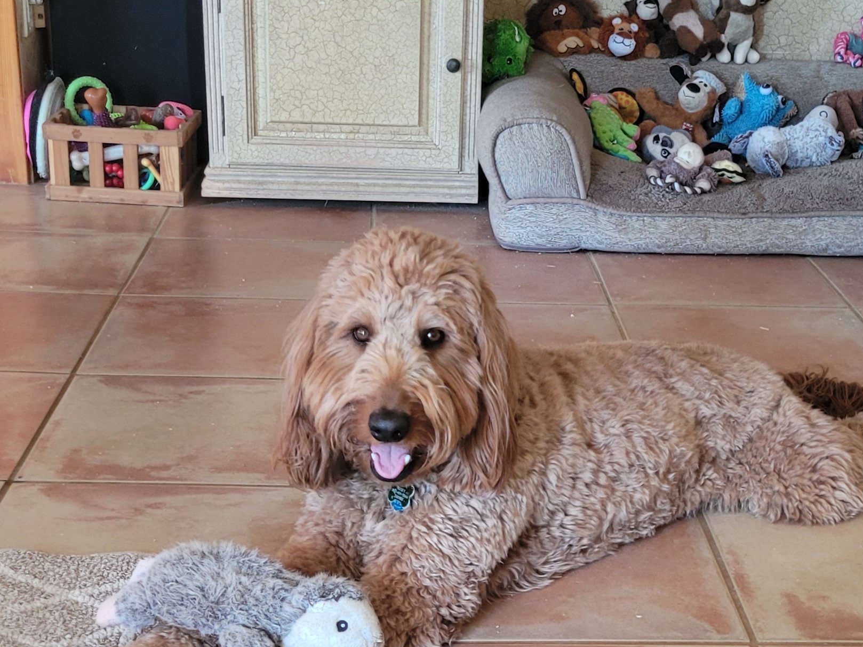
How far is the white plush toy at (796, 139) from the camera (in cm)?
445.3
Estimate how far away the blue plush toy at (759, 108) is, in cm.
463.3
